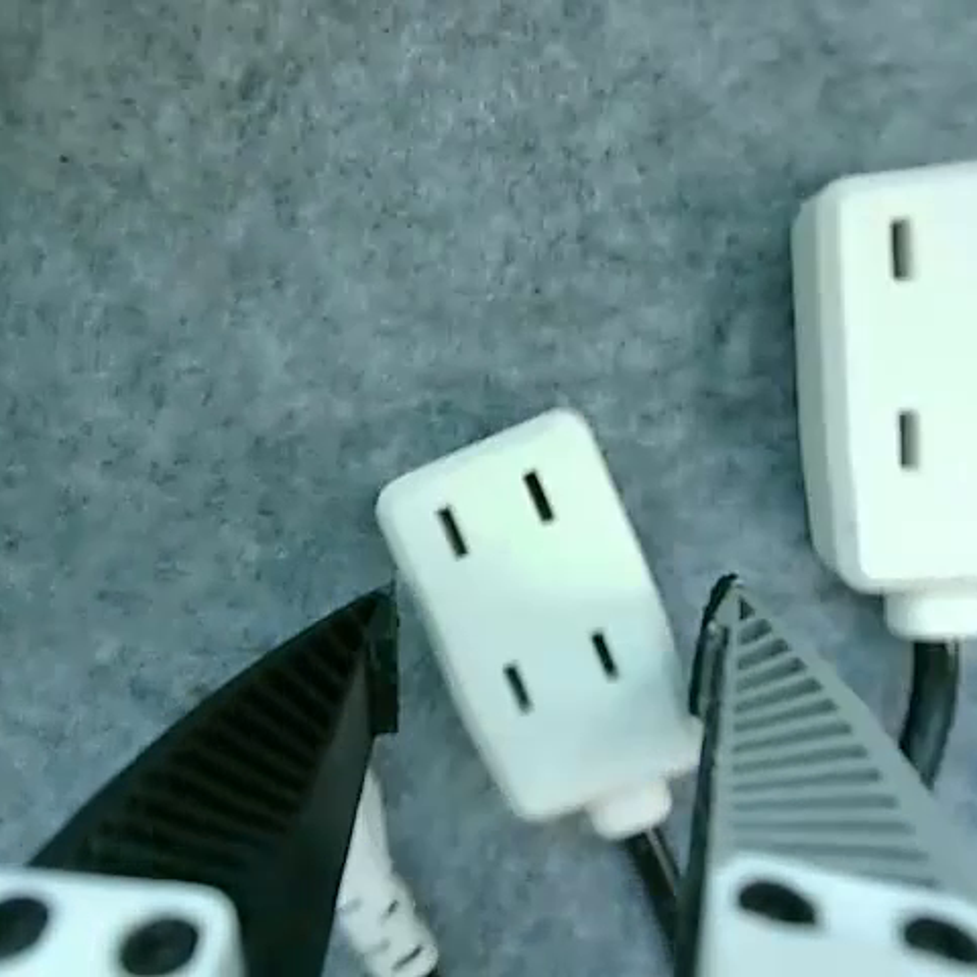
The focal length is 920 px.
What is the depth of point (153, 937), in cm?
7.3
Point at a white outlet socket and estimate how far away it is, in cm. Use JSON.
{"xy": [507, 552], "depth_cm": 12.2}
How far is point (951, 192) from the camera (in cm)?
10.8
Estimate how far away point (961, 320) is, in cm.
10.9
